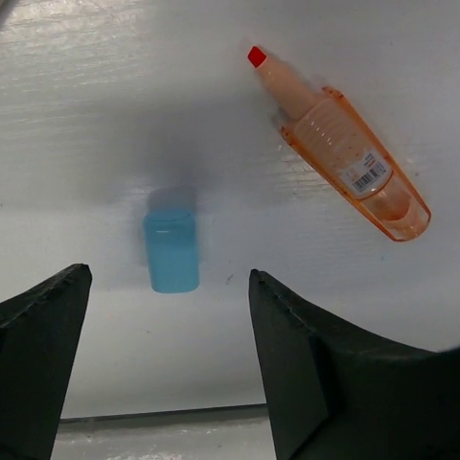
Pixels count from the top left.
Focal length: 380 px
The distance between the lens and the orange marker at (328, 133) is 0.15 m.
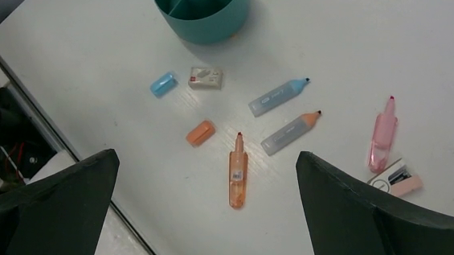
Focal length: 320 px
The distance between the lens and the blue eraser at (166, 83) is 0.54 m.
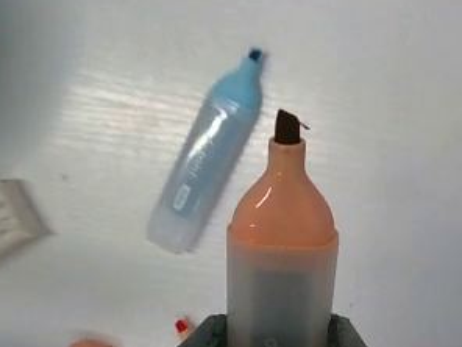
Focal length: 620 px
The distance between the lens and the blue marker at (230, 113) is 0.29 m.
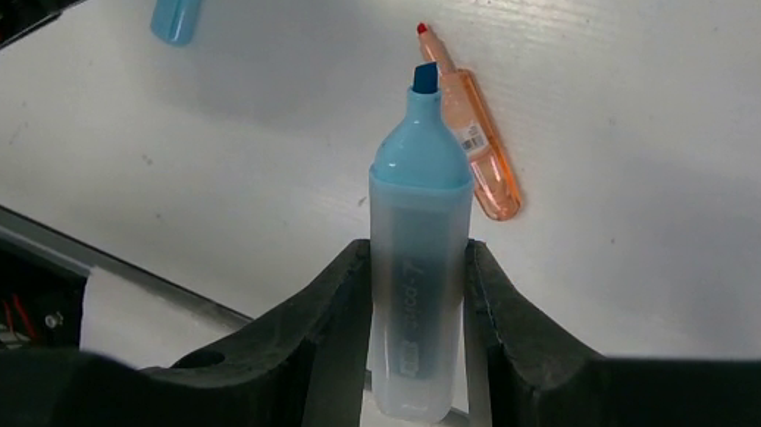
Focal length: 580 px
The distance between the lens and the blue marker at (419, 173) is 0.13 m.
